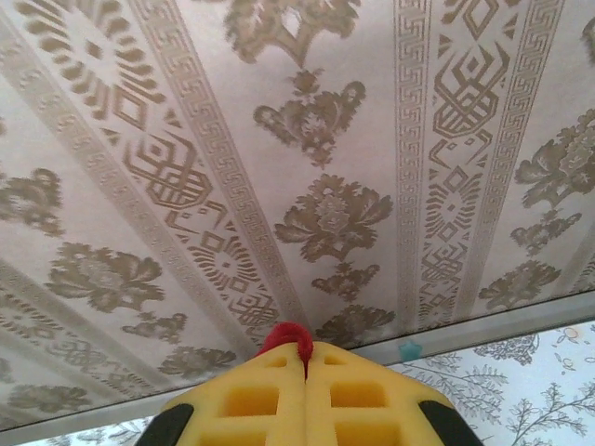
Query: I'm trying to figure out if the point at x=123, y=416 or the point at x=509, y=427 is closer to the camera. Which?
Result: the point at x=509, y=427
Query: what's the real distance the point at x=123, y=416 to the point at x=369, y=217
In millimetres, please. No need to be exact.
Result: 289 millimeters
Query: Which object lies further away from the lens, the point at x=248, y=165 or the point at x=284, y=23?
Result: the point at x=248, y=165
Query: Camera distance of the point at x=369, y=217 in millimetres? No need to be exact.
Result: 213 millimeters
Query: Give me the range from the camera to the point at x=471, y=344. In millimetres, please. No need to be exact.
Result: 307 millimeters
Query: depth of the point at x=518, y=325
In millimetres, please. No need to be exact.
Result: 313 millimeters
